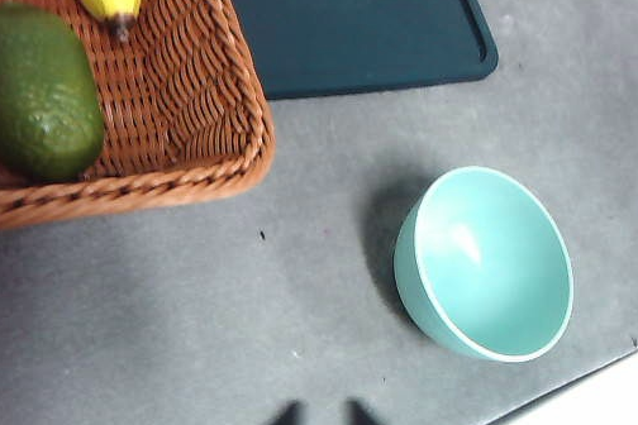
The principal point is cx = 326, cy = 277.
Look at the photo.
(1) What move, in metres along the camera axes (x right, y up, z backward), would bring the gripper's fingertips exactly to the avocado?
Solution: -0.125, 0.116, -0.118
